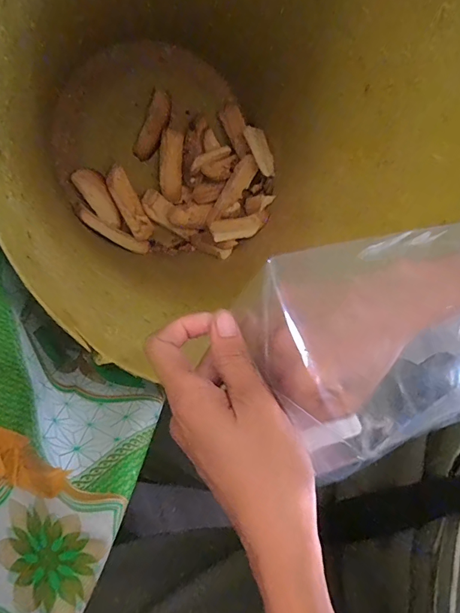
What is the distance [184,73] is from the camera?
27.56 inches

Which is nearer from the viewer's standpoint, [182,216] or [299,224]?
[299,224]

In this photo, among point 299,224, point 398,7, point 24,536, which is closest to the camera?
point 24,536

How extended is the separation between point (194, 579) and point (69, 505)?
136 millimetres

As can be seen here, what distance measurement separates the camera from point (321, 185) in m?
0.612

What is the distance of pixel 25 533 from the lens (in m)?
0.184

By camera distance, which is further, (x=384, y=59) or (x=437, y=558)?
(x=384, y=59)

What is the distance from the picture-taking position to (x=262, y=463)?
0.187 m

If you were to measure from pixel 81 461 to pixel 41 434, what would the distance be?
30 mm

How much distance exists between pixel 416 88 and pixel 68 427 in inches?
18.49

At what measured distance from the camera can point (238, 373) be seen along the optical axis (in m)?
0.213

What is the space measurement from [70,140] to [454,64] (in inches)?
22.38

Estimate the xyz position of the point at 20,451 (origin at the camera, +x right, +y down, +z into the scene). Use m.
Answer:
(-0.105, 0.073, 0.205)

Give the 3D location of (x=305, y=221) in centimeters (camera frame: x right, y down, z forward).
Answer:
(11.8, -13.4, 63.9)

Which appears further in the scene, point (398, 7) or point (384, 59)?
point (384, 59)

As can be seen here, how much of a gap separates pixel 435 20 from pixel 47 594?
1.704ft

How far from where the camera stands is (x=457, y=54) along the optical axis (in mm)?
379

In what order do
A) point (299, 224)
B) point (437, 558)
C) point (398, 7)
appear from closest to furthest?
point (437, 558), point (398, 7), point (299, 224)

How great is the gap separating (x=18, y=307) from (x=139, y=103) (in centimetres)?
55.9

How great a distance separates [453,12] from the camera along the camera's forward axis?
36.2cm

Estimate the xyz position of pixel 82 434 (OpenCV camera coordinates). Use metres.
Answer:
(-0.099, 0.086, 0.273)

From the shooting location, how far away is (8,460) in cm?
19.3

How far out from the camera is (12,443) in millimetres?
200
